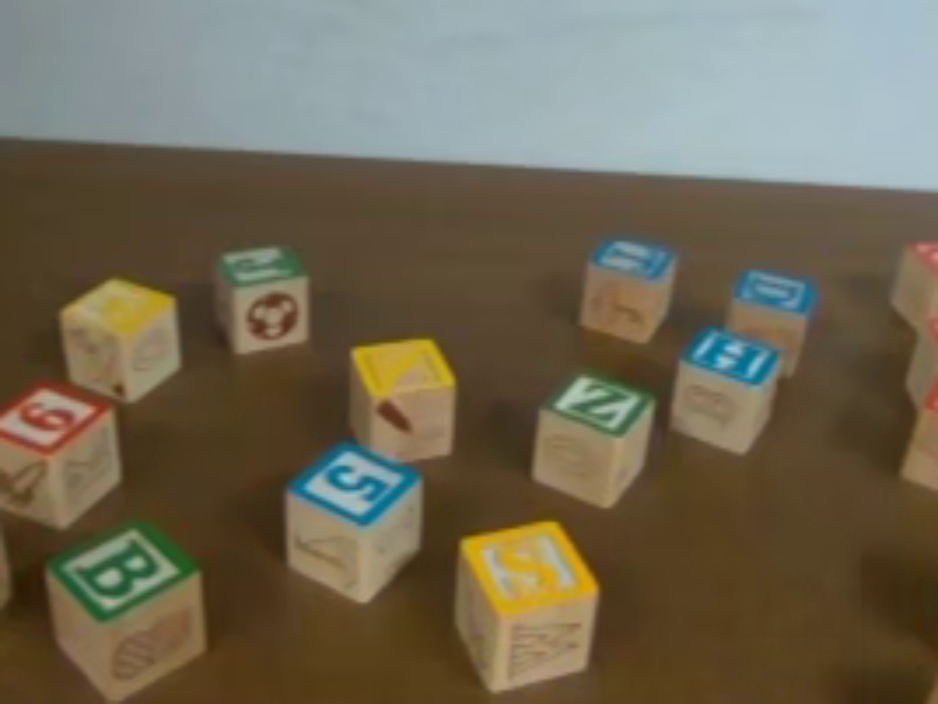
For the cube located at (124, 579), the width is 4.2 centimeters.
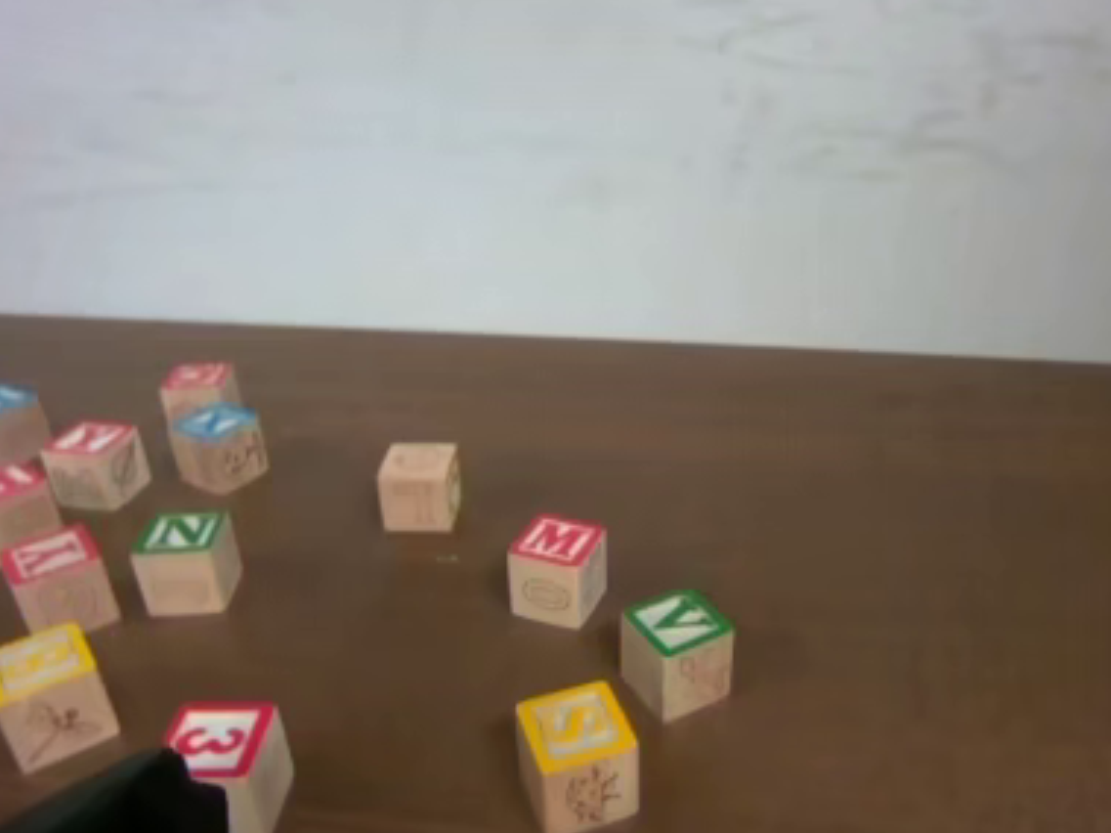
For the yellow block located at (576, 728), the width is 3.0 centimeters.
